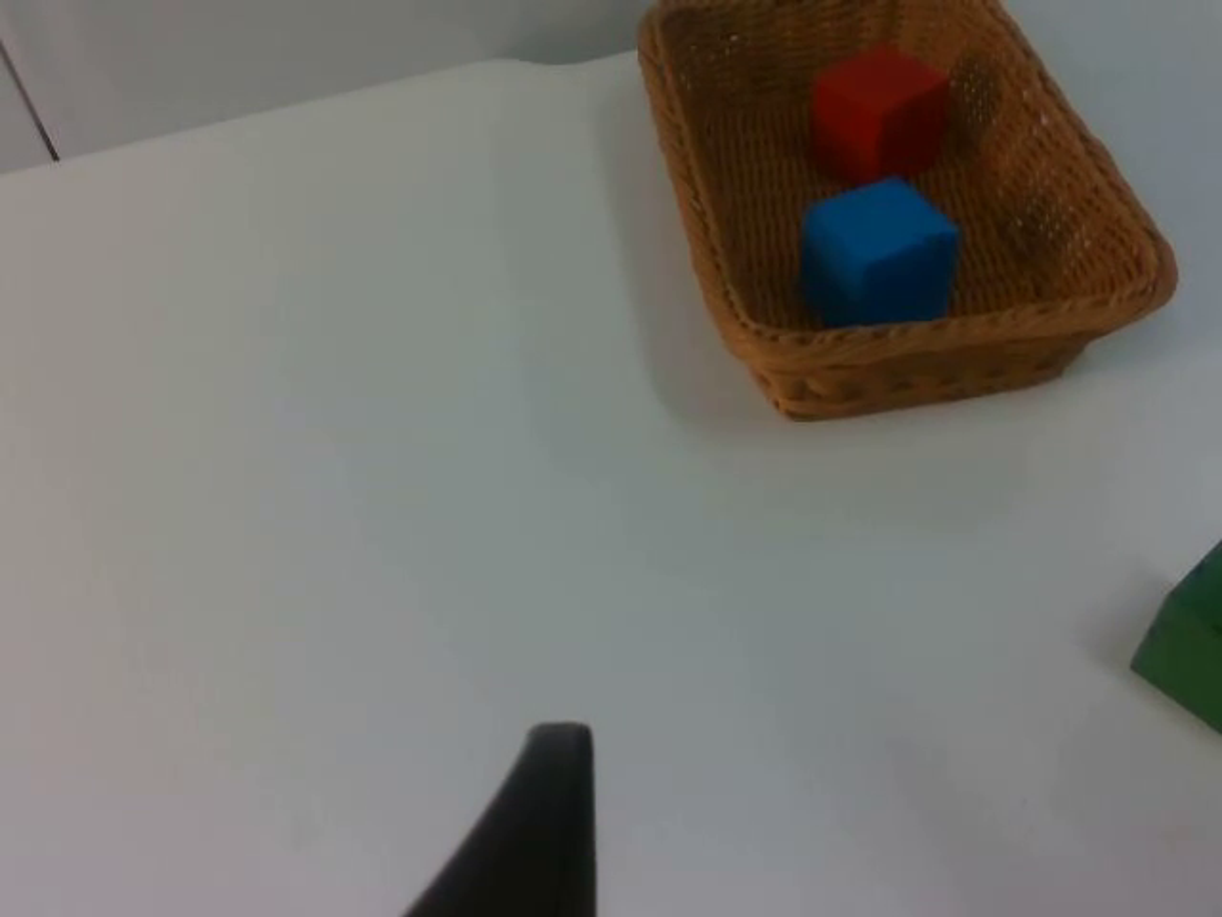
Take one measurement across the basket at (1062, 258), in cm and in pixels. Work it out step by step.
Actual size: about 19.9 cm
Edge pixels: (688, 232), (1088, 132)
Size in the image = sqrt((1088 - 688)^2 + (232 - 132)^2) = 412 px
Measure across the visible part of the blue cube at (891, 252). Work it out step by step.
Actual size: about 6.8 cm
Edge pixels: (802, 252), (957, 252)
Size in the image = 957 - 802 = 155 px
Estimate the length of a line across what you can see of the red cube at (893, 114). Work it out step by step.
Actual size: about 6.8 cm
Edge pixels: (812, 114), (948, 114)
Size in the image = 948 - 812 = 136 px
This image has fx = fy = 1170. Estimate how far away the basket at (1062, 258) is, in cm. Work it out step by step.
Distance = focal length * actual size / size in the image = 1170 * 19.9 / 412 = 56.5 cm
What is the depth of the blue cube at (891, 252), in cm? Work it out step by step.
Distance = focal length * actual size / size in the image = 1170 * 6.8 / 155 = 51.3 cm
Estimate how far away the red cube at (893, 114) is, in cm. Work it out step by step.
Distance = focal length * actual size / size in the image = 1170 * 6.8 / 136 = 58.5 cm
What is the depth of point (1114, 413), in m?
0.526
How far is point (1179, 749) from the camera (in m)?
0.421
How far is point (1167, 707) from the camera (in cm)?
43.2
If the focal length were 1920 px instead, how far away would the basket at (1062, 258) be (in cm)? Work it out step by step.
Distance = focal length * actual size / size in the image = 1920 * 19.9 / 412 = 92.7 cm
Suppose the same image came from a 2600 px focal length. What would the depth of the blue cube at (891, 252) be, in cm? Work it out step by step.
Distance = focal length * actual size / size in the image = 2600 * 6.8 / 155 = 114.1 cm
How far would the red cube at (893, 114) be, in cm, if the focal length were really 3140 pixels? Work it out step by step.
Distance = focal length * actual size / size in the image = 3140 * 6.8 / 136 = 157.0 cm
